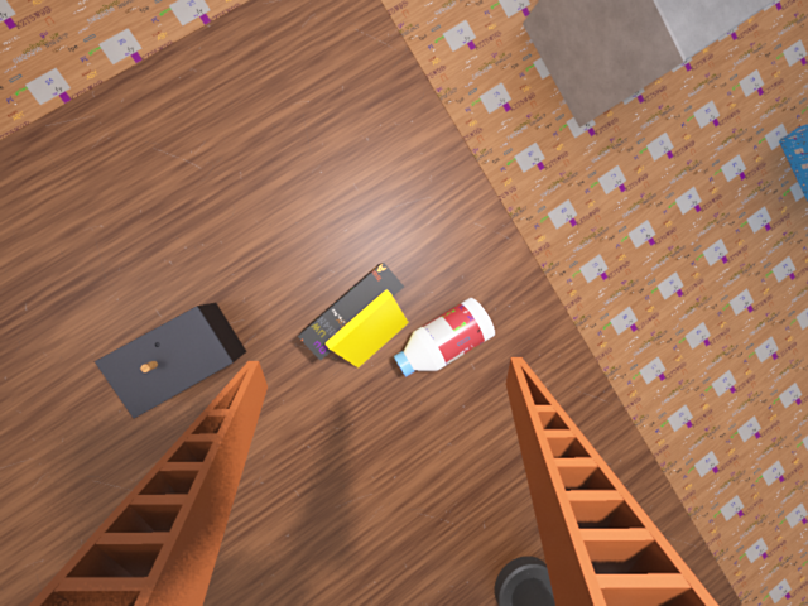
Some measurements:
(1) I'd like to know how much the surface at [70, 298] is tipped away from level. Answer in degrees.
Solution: 0
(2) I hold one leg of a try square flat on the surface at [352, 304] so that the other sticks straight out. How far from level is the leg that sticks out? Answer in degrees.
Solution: 90
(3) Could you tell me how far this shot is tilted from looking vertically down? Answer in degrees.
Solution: 10
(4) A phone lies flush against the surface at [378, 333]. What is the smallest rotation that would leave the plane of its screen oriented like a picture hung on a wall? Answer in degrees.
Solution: 32
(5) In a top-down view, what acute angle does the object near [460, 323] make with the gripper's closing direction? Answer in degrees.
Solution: 29
